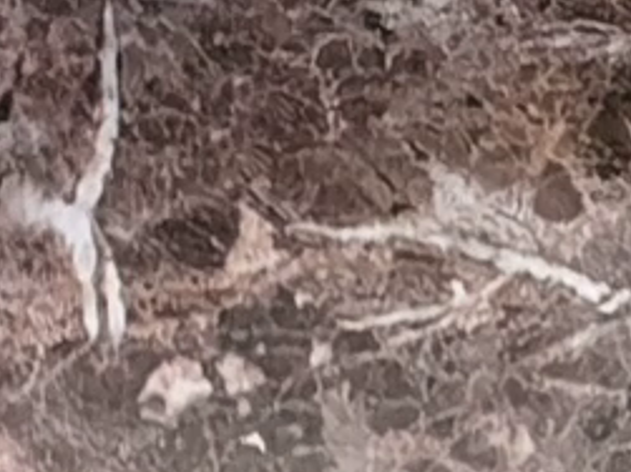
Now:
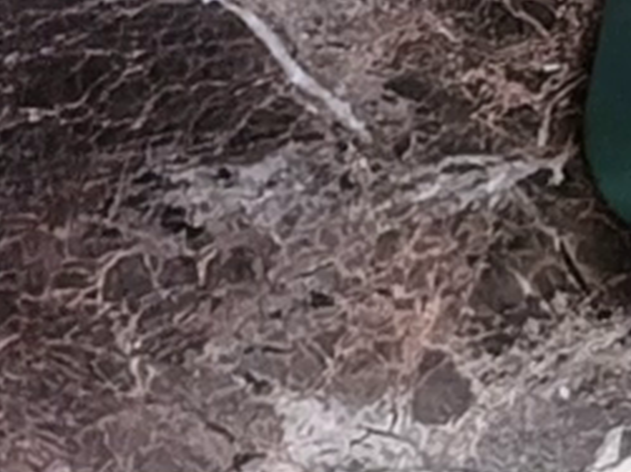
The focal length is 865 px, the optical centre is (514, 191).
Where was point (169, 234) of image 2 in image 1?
[368, 30]
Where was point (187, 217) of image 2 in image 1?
[382, 21]
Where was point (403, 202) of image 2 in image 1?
[542, 44]
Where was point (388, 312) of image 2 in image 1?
[523, 123]
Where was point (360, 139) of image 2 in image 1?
out of view
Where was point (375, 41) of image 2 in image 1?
out of view
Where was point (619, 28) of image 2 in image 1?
out of view
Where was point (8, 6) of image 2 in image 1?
out of view
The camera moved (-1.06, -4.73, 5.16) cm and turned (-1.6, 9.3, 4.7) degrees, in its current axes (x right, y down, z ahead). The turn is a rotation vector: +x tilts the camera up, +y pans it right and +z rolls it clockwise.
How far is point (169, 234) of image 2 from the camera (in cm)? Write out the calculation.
In image 1: (368, 30)
Lens distortion: too large to triangulate
Estimated depth: about 14.2 cm
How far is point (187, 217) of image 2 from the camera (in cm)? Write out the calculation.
In image 1: (382, 21)
Lens distortion: too large to triangulate
Estimated depth: about 14.4 cm
